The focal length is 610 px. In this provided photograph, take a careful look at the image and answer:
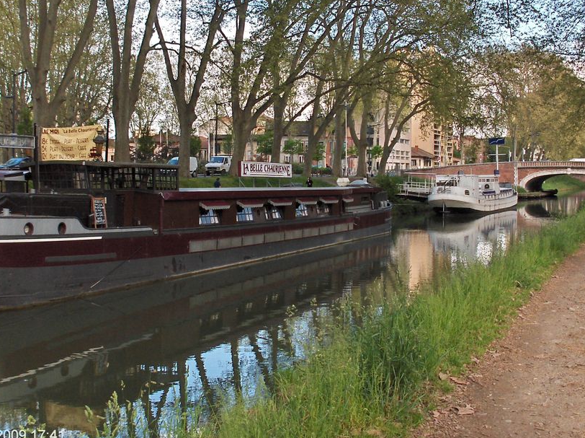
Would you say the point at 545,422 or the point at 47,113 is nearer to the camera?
the point at 545,422

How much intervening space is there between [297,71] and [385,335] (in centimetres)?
2249

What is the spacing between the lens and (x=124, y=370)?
422 inches

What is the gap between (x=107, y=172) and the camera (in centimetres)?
1892

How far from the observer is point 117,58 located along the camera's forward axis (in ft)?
78.9

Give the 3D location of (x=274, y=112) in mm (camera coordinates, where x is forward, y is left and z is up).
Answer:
(35035, 1023, 6102)

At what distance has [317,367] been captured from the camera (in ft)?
21.8

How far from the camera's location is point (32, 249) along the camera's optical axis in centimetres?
1459

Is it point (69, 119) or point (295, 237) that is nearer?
point (295, 237)

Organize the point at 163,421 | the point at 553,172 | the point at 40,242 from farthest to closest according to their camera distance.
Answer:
the point at 553,172 > the point at 40,242 > the point at 163,421

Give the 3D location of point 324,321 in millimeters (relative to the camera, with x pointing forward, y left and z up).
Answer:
(12693, -666, -2134)

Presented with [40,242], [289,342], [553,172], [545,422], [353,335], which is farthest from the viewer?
[553,172]

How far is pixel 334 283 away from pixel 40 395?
1181 cm

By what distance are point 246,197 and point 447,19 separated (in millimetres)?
11807

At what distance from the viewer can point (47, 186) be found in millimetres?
18361

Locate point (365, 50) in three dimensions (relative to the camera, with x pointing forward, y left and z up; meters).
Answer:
(36.36, -4.35, 10.04)

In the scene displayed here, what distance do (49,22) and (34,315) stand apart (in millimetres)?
11360

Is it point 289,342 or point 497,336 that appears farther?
point 289,342

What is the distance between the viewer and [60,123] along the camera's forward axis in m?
45.4

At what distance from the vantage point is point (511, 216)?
48647 mm

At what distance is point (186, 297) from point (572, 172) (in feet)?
207

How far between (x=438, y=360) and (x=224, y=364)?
5.02 metres

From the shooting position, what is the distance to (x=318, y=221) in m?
27.6
